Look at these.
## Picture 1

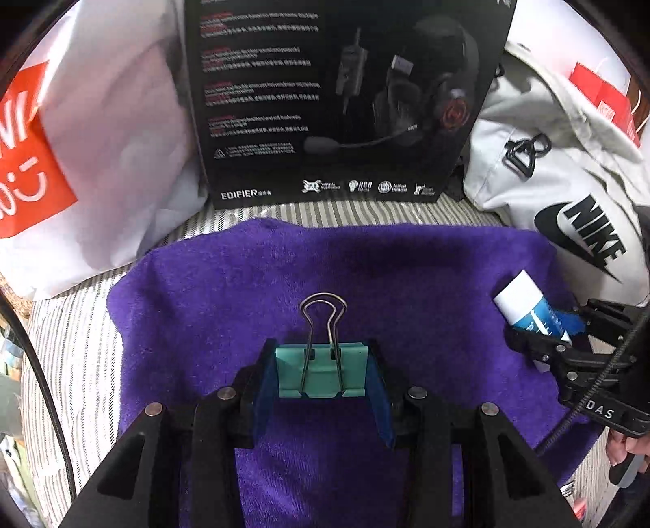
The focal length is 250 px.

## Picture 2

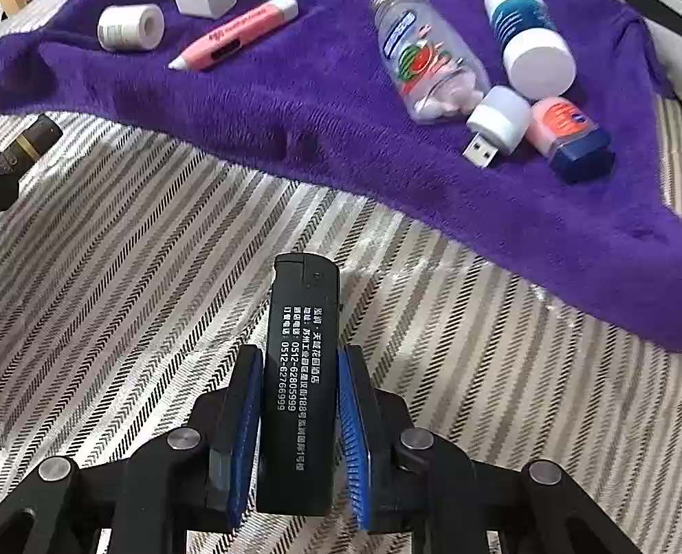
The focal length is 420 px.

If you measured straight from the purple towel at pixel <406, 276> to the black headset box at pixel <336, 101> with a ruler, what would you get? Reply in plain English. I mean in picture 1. That's roughly 4.8 in.
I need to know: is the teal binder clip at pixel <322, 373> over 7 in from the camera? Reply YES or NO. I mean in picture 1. NO.
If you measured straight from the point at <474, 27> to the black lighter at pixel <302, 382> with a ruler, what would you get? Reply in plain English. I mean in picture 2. About 8.5 in apart.
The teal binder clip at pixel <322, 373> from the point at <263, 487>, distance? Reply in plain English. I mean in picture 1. Best guess: 2.7 in.
